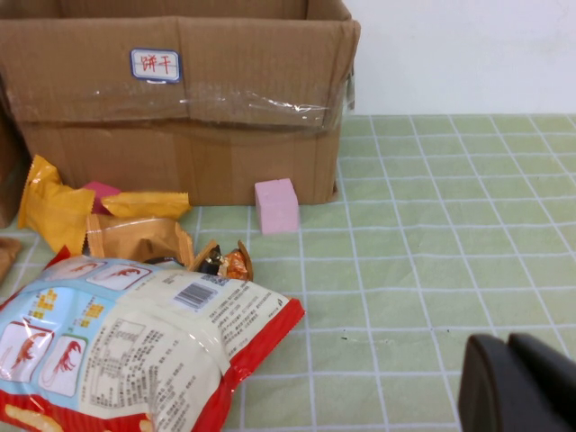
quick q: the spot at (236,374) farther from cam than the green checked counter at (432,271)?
no
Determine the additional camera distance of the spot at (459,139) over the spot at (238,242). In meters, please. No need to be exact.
It's 0.20 m farther away.
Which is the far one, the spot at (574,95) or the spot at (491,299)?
The spot at (574,95), I'd say.
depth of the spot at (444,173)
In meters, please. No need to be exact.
Looks like 0.64 m.
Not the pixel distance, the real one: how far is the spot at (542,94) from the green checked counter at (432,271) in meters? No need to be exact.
I get 0.37 m.
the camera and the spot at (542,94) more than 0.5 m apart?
yes
